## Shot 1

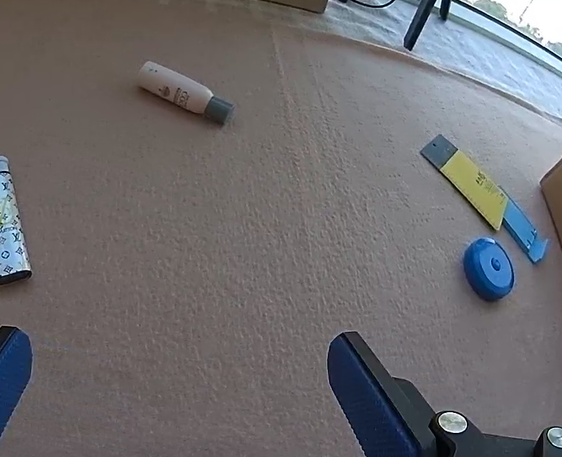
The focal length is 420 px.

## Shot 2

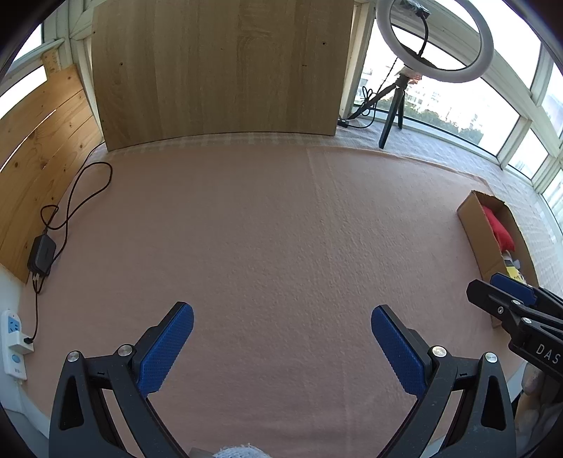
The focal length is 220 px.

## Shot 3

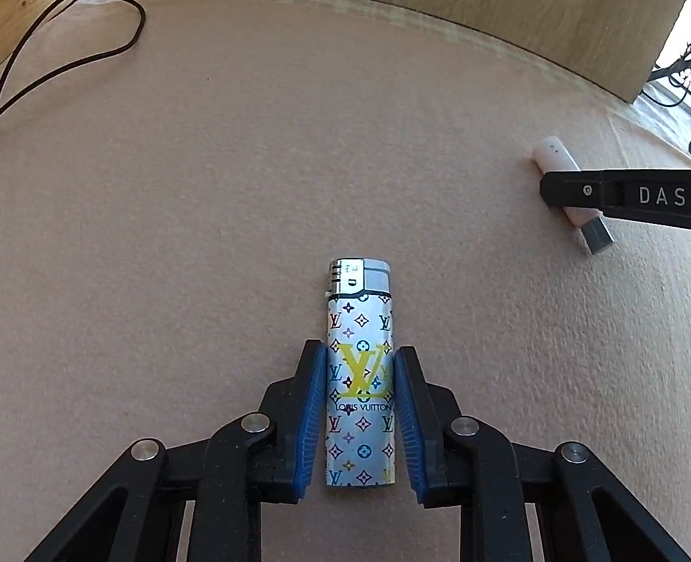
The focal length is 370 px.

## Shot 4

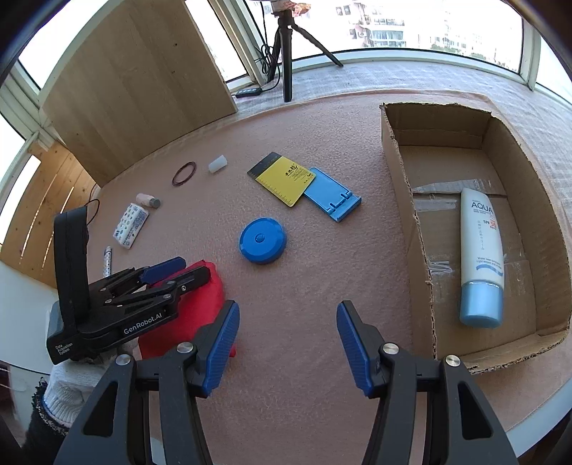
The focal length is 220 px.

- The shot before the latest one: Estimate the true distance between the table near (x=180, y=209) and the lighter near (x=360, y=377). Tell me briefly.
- I get 0.102 metres.
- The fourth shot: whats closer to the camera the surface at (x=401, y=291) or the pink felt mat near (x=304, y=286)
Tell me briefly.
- That would be the surface at (x=401, y=291).
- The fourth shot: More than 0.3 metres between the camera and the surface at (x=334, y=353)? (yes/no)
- no
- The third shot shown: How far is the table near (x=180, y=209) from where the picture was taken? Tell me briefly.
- Estimated at 0.145 metres.
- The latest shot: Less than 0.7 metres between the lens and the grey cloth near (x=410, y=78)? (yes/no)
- yes
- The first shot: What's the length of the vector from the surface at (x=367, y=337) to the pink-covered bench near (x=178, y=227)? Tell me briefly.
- I'd say 0.130 metres.
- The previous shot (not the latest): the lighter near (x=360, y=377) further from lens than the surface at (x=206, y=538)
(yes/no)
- yes
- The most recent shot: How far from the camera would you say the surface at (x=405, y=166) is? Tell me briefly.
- About 0.217 metres.
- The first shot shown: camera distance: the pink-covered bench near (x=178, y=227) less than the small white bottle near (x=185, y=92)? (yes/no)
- yes
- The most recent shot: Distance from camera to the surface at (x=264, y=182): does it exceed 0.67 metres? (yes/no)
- no
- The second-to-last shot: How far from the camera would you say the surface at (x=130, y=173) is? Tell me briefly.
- Somewhere near 0.149 metres.
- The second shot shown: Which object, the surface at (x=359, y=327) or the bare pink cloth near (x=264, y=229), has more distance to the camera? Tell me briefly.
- The bare pink cloth near (x=264, y=229), by depth.
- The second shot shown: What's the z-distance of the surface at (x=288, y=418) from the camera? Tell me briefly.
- Its depth is about 0.162 metres.
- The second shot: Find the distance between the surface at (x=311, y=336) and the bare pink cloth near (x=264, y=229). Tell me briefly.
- Around 0.145 metres.
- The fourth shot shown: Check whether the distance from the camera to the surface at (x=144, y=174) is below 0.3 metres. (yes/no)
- no
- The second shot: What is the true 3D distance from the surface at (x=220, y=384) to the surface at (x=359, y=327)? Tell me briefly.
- That's roughly 0.163 metres.
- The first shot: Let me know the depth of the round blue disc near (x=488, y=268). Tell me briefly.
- Estimated at 0.297 metres.
